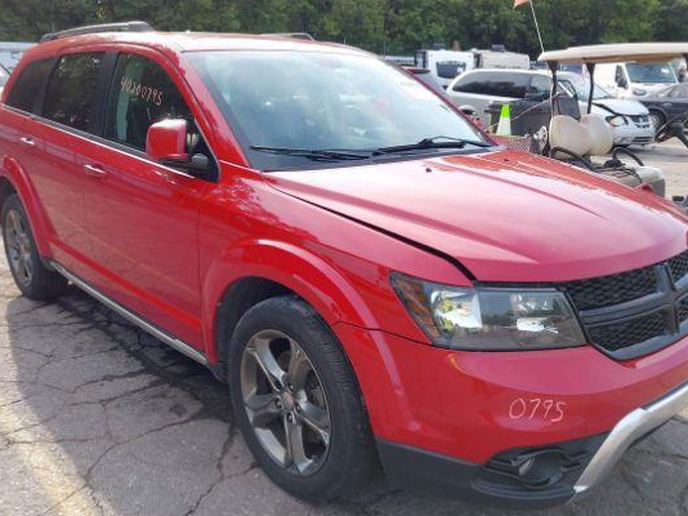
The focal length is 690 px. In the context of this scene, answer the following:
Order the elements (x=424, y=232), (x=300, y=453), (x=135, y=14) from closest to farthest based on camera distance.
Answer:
(x=424, y=232) → (x=300, y=453) → (x=135, y=14)

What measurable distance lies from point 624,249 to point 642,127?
13833 mm

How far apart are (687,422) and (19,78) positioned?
4738 mm

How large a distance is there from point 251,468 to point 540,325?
4.80 feet

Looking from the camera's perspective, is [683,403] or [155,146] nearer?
[683,403]

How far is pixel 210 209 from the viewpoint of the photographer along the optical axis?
287cm

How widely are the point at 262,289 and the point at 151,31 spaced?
1896 mm

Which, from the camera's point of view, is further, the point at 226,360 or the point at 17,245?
the point at 17,245

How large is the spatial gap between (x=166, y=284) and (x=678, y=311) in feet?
7.21

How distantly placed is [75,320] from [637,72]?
18697mm

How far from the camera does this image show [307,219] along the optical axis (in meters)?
2.48

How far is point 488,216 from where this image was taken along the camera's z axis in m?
2.42

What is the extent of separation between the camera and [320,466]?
2561 millimetres

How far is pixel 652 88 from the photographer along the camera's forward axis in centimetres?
1838

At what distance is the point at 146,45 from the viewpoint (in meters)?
3.51

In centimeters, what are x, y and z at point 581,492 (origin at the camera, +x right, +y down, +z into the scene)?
(75, 74, 219)

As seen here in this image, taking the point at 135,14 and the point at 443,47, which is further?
the point at 443,47

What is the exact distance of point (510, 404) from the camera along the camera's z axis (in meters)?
2.07

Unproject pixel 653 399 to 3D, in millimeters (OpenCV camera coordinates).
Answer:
(1019, 464, 2275)

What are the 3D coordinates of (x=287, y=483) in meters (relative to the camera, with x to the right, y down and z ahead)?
(-0.22, 0.89, 2.71)

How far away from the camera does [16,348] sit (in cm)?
412

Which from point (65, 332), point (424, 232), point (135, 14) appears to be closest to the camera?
point (424, 232)

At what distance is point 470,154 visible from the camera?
3.34 metres
